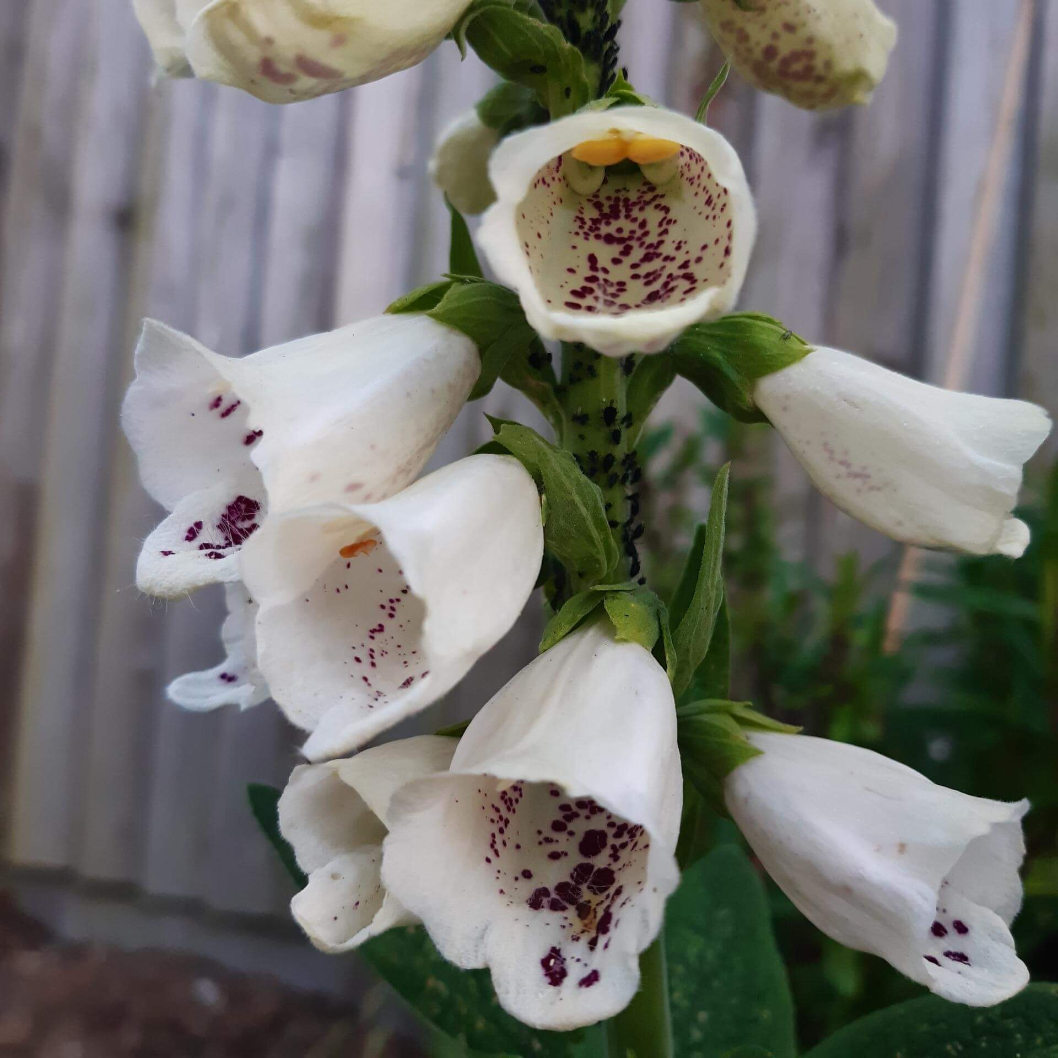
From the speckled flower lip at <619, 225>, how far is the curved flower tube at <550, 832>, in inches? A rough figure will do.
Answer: About 3 inches.
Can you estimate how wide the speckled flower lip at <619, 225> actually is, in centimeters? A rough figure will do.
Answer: About 3 centimeters.
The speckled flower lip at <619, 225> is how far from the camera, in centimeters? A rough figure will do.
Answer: About 15 centimeters.
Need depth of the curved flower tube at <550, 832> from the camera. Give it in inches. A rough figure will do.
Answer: About 6 inches.
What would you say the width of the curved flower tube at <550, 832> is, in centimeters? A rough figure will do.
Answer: About 3 centimeters.
